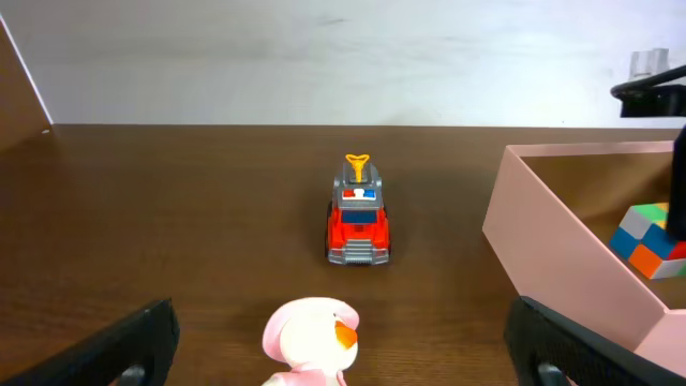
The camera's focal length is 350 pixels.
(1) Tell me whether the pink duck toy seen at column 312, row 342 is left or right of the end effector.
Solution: Left
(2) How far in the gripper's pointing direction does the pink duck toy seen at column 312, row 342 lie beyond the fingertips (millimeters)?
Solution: 91 mm
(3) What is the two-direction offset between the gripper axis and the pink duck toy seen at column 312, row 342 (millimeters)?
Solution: Left: 20 mm, down: 116 mm
